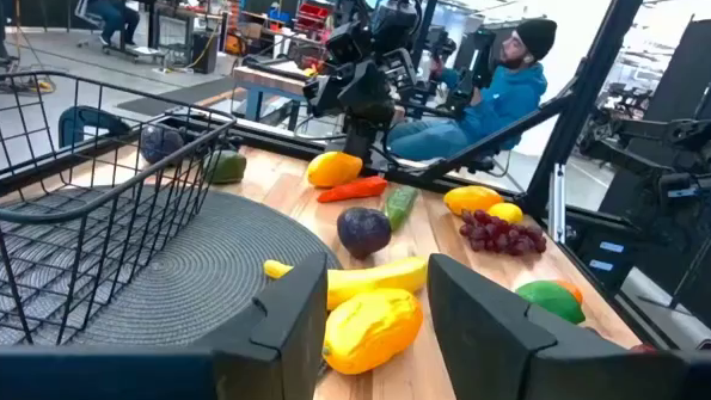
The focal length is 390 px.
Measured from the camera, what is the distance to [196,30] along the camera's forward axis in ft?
15.451

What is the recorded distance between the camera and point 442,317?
0.093m

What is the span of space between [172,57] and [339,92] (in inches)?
199.42

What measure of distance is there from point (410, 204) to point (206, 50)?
493.8 centimetres

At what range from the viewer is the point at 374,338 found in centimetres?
28.7

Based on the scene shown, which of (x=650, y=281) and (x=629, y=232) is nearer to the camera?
(x=629, y=232)

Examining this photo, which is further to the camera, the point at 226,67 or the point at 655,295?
the point at 226,67

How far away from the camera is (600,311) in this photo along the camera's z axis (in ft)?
1.572

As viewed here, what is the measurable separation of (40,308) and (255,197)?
0.969ft

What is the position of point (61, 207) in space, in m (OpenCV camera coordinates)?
(-0.312, 0.008, 0.401)

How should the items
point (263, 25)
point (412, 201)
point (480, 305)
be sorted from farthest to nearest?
point (263, 25) > point (412, 201) > point (480, 305)

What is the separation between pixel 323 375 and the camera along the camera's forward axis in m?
0.293

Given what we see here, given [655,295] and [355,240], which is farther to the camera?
[655,295]

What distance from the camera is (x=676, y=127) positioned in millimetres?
723

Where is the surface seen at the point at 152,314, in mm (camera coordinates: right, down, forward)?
(-162, 92, 303)

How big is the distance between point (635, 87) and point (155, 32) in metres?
5.346

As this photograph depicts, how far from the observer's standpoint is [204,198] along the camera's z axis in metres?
0.499

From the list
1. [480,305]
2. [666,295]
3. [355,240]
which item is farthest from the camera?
[666,295]

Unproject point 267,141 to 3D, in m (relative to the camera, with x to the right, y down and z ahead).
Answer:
(-0.172, -0.113, 0.750)

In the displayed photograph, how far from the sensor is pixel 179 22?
4.699 metres

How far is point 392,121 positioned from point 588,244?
0.465m

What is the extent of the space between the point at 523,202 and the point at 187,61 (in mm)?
5085

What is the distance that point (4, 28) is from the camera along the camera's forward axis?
346.6cm
